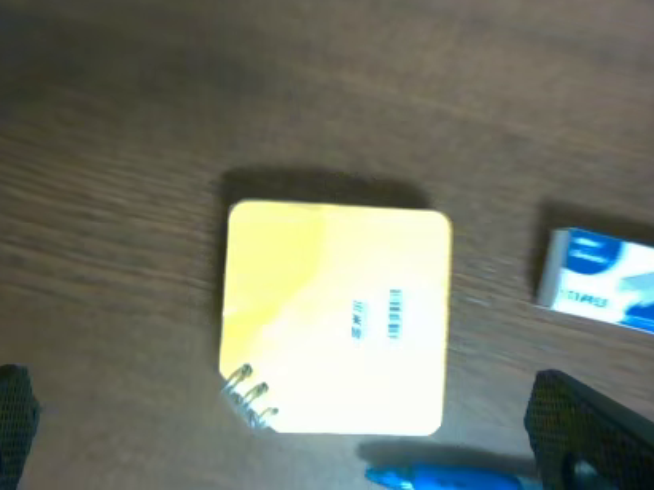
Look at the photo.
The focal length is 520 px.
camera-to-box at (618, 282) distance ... 18.8 centimeters
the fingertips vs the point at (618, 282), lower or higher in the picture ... lower
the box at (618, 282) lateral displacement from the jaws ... 12.2 centimeters right
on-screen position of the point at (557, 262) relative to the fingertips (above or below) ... above
